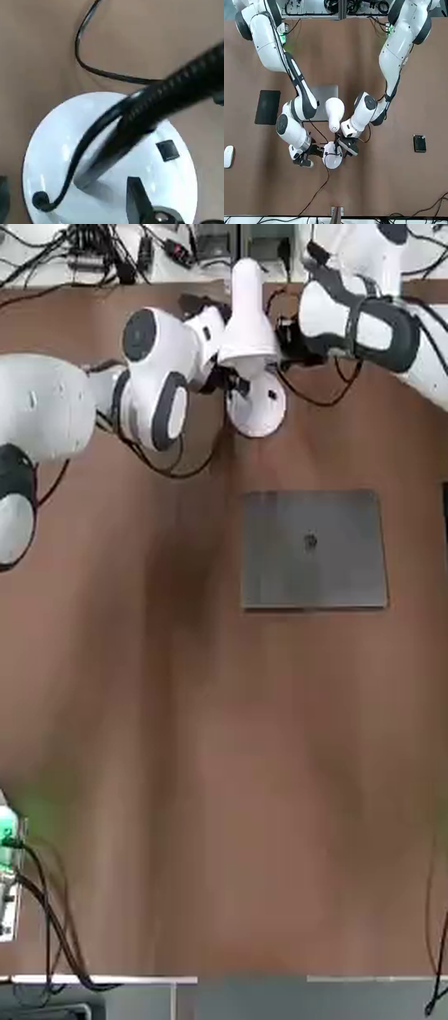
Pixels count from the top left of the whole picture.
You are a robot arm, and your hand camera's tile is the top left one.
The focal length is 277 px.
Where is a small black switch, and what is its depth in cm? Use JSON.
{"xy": [166, 151], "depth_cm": 22.9}
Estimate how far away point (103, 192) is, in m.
0.204
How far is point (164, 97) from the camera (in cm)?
7.4
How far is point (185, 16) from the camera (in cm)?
33.3
